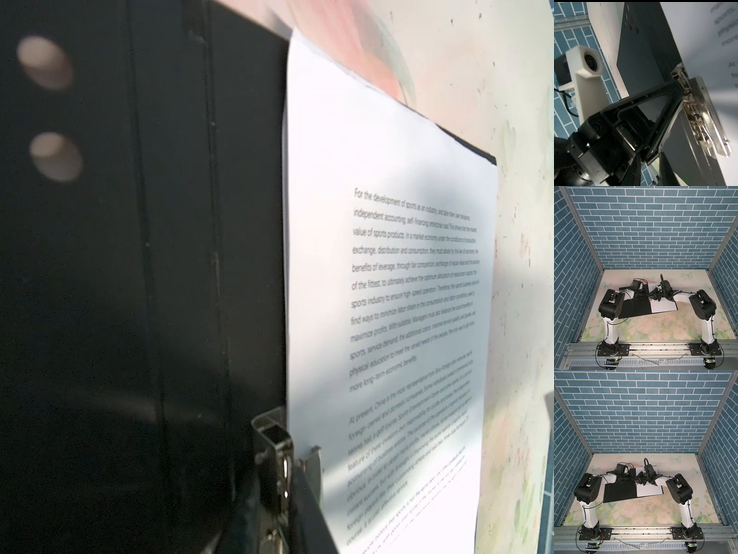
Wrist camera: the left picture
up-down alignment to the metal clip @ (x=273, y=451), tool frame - up by 0.016m
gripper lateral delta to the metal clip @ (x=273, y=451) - right by 0.001m
